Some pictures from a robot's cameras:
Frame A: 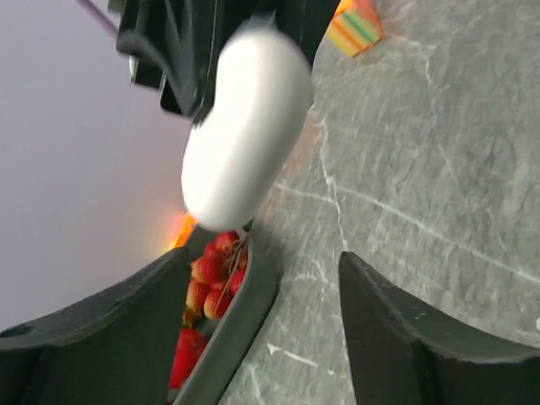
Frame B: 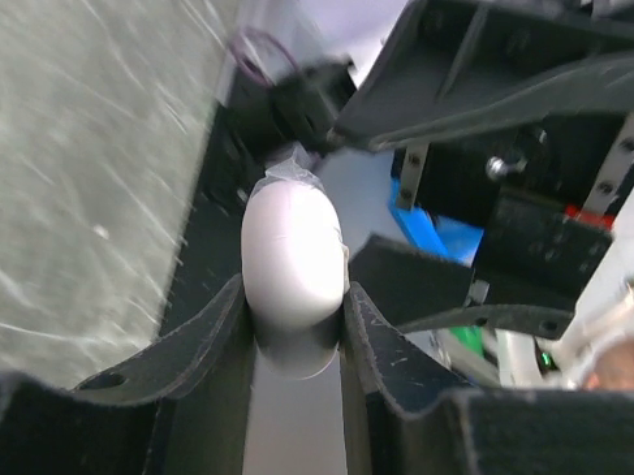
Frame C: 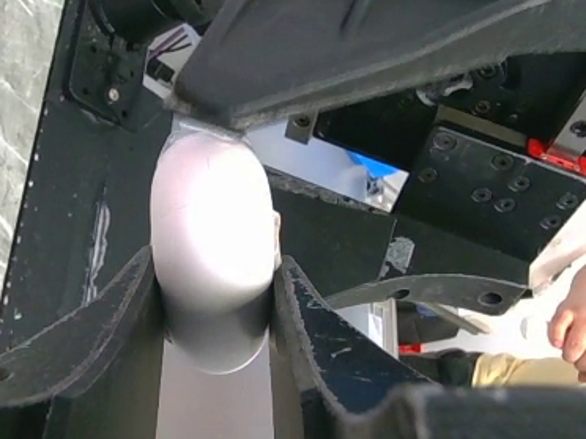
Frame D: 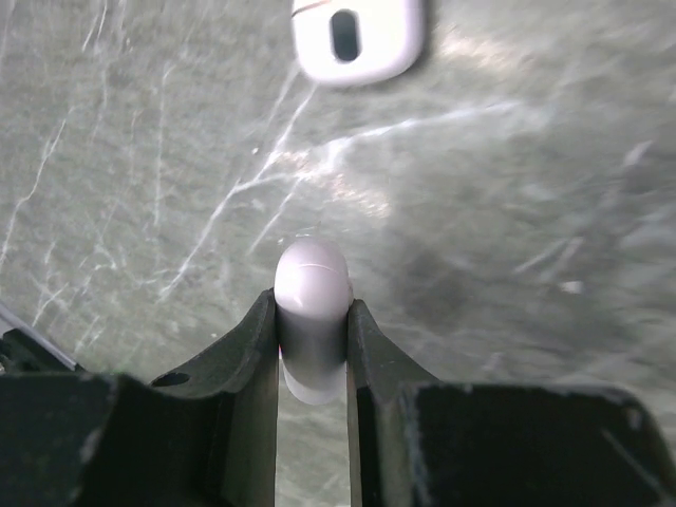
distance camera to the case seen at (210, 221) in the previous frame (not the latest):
10.9 centimetres
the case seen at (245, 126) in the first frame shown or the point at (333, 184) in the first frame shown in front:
the case seen at (245, 126) in the first frame shown
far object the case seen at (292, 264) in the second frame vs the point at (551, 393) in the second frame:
the case seen at (292, 264) in the second frame
